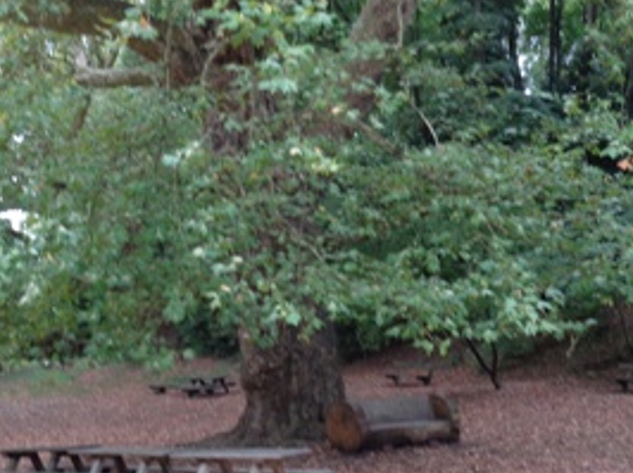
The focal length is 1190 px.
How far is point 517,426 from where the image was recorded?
16.7 metres

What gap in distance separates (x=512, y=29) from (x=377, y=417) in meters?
10.6

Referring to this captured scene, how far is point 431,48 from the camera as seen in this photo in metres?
14.4

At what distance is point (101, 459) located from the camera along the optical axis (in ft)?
38.2

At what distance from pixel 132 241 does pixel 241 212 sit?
0.93 meters

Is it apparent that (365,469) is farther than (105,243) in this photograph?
Yes

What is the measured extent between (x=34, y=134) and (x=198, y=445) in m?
4.90

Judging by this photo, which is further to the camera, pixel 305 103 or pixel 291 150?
pixel 305 103

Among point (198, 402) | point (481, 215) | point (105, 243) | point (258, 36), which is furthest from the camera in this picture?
point (198, 402)

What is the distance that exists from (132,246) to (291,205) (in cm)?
156

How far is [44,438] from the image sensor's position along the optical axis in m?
17.8

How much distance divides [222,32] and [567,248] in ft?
16.4

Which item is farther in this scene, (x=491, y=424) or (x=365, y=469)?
(x=491, y=424)

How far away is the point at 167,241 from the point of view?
9819 mm

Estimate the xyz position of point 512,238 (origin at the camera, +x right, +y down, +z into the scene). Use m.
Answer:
(1.98, 0.03, 12.07)

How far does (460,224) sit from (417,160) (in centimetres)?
98

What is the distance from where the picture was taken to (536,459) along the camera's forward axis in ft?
43.9

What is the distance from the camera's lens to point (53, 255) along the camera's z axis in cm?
828

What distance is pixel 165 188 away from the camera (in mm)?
9748

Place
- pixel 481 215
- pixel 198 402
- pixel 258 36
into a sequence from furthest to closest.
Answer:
1. pixel 198 402
2. pixel 481 215
3. pixel 258 36

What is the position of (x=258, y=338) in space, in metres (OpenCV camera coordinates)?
(-0.54, 0.95, 11.03)

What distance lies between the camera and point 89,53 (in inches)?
501

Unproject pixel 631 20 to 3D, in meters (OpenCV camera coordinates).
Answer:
(3.00, -2.05, 11.48)
